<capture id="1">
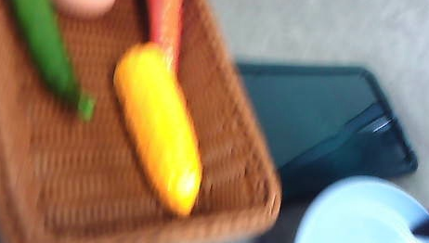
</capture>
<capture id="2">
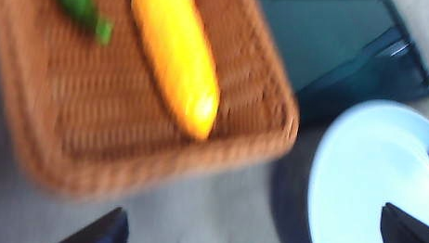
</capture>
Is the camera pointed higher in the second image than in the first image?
No.

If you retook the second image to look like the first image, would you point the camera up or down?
Up.

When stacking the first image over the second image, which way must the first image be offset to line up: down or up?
Up.

